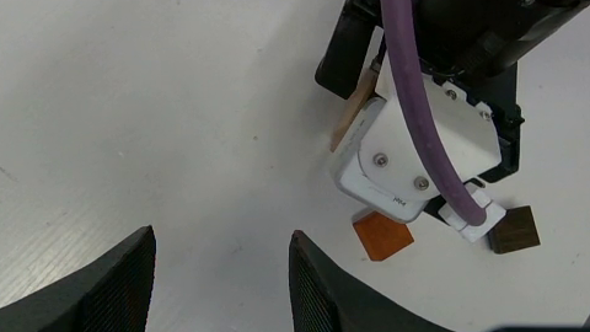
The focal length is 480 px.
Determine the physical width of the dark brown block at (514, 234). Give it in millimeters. 37 millimeters
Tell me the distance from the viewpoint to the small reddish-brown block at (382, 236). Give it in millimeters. 325 millimeters
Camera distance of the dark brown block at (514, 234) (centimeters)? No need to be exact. 34 centimeters
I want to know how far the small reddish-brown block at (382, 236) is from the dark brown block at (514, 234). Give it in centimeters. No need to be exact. 10 centimeters
